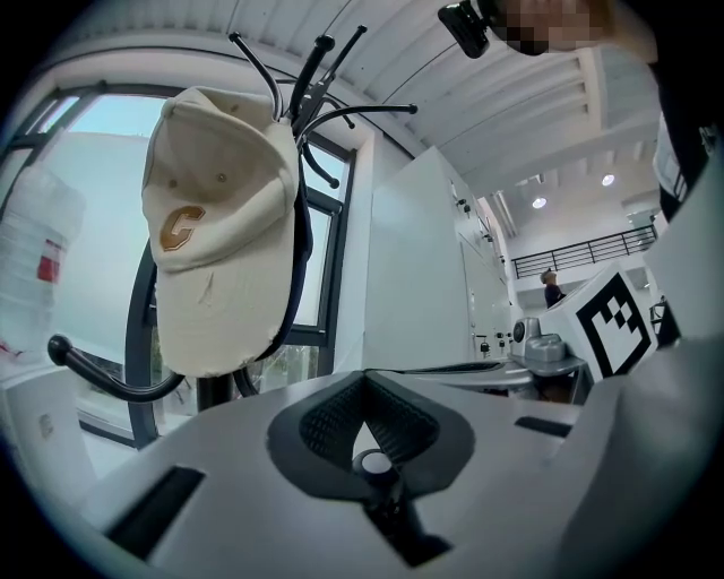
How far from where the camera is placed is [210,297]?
89 mm

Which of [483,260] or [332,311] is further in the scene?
[332,311]

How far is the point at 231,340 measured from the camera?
95mm

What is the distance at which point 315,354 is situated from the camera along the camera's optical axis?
91.4cm

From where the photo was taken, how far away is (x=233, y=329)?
0.316 feet

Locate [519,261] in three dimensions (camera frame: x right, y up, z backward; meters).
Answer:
(5.938, 1.029, -5.017)

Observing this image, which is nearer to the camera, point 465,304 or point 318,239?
point 465,304

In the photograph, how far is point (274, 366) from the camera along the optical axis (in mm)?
781

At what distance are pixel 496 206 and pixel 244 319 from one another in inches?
262.65

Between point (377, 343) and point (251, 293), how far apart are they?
576 millimetres

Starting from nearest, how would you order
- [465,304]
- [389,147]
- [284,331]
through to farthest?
[284,331]
[465,304]
[389,147]

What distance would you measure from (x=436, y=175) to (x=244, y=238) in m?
0.679

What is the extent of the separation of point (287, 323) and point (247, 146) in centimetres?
13.5

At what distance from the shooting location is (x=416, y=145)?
4.286ft

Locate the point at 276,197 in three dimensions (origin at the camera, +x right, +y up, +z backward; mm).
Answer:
(-57, 62, -100)

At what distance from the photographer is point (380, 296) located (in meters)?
0.664

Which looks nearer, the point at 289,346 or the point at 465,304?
the point at 465,304

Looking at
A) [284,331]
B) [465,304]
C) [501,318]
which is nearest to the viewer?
[284,331]

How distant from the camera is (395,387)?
82mm

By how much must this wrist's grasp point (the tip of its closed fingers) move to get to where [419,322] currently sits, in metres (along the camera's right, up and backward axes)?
(0.166, -0.049, -0.386)

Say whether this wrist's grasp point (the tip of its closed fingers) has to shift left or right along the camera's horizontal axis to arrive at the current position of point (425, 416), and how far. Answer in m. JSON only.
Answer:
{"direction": "right", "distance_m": 0.018}

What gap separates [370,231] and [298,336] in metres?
0.636

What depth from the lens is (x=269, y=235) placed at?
11.3 centimetres

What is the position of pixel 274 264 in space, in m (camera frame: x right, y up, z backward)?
(-0.064, 0.019, -0.117)

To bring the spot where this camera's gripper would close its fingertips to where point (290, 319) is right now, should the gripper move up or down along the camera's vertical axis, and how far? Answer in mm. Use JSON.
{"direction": "up", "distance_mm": 28}

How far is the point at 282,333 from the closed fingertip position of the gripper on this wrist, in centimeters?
7.7

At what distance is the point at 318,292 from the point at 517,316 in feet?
4.503
